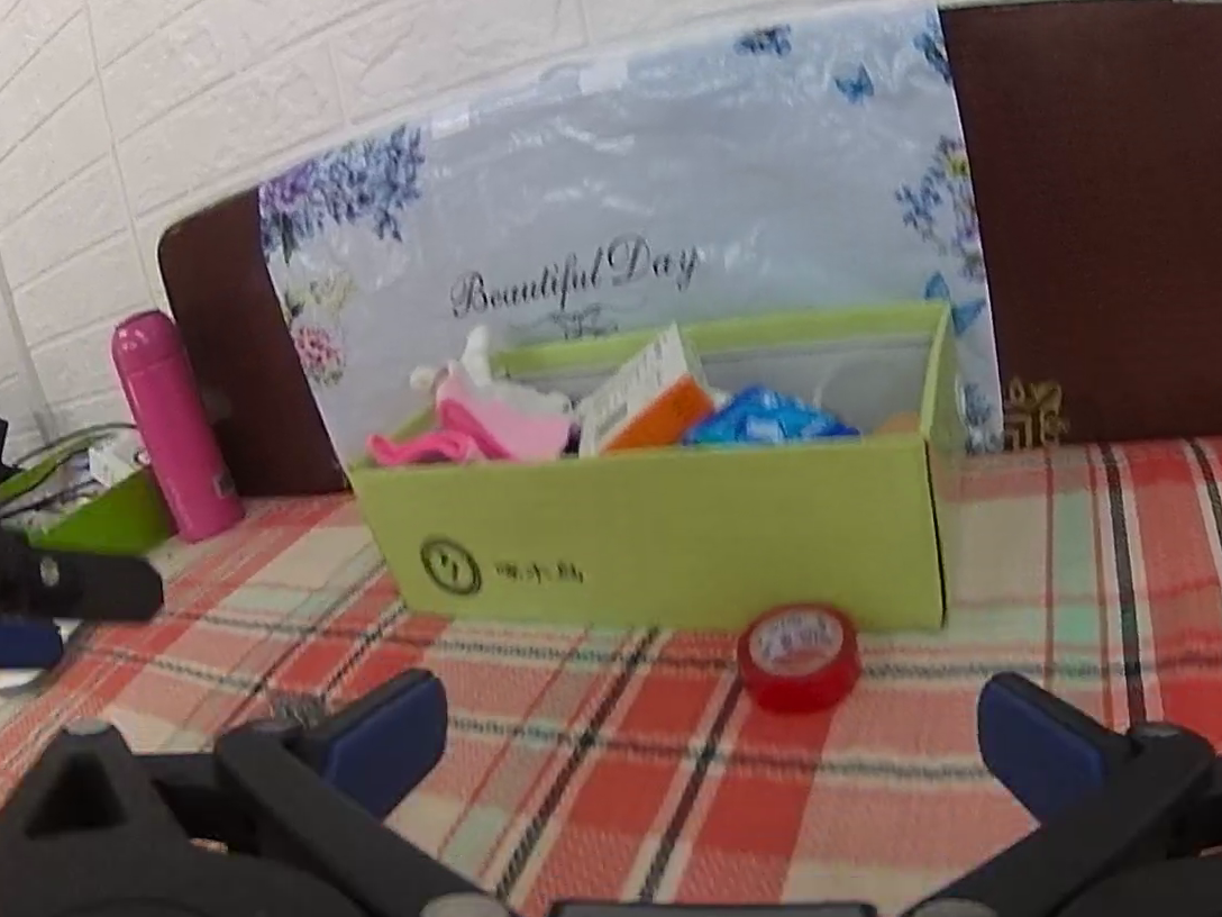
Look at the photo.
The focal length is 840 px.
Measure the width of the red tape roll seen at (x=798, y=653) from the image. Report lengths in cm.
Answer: approximately 4.6 cm
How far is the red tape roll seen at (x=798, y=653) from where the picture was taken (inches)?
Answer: approximately 12.2 in
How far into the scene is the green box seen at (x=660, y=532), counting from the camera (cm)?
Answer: approximately 34.0 cm
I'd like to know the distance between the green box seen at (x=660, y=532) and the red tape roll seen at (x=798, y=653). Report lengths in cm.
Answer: approximately 7.5 cm
